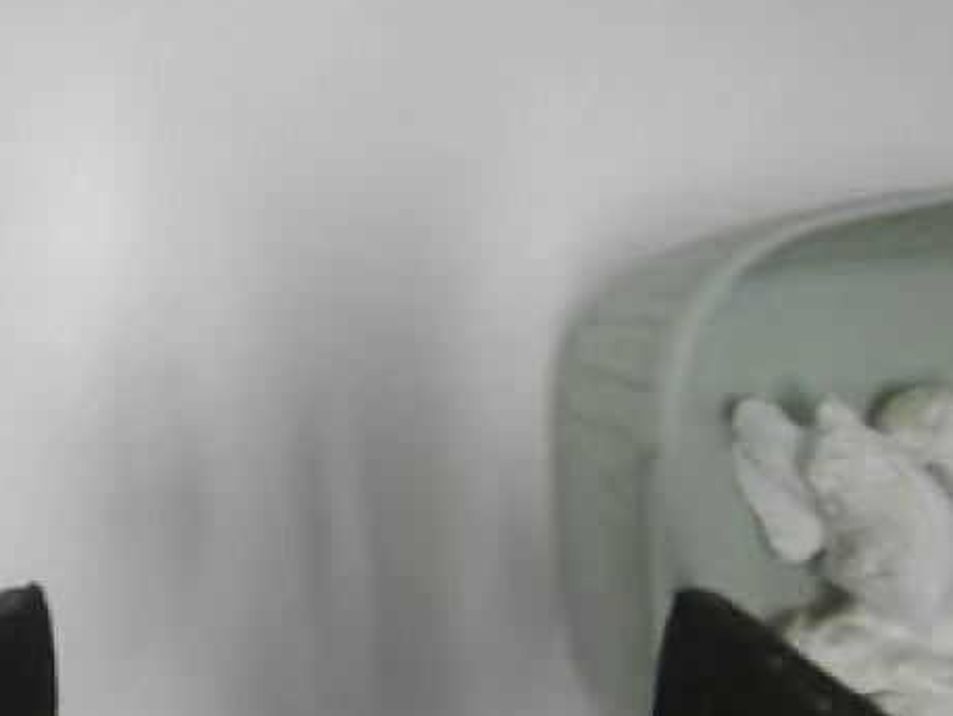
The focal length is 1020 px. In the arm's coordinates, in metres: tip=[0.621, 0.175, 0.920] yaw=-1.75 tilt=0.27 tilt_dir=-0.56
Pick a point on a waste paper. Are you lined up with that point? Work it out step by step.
Waste paper: at (895, 533)
Spot straight below the gripper: (285, 445)
Offset right in the image ~ 0.148 m
Offset up in the image ~ -0.017 m
Image right, in the arm's axes = (cos(yaw), sin(yaw)) = (cos(-1.75), sin(-1.75)) = (-0.178, -0.984)
Image up, in the arm's axes = (-sin(yaw), cos(yaw)) = (0.984, -0.178)
Move = offset right * image right + offset up * image up = 0.148 * (-0.178, -0.984) + (-0.017) * (0.984, -0.178) = (-0.043, -0.143) m
Goal = tip + move = (0.621, 0.175) + (-0.043, -0.143) = (0.578, 0.032) m
Length of the move = sqrt((-0.043)**2 + (-0.143)**2) = 0.149 m
Lined up (within 0.02 m)? 0.149 >= 0.02, so no
